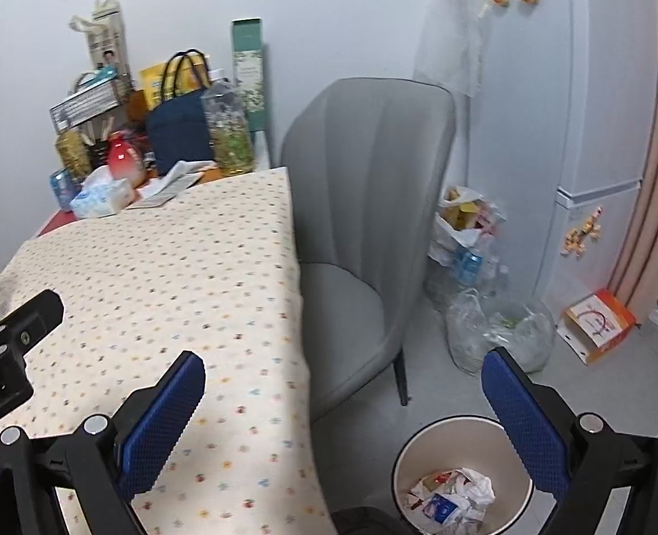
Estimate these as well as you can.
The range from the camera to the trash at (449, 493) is 61.8 centimeters.
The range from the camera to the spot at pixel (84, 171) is 80.7 centimeters.
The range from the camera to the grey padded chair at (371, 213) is 76.3 centimeters.
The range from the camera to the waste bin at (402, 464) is 53.3 centimeters.
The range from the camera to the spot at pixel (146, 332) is 37.1 centimeters.
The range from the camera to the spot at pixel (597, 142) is 68.3 centimeters.
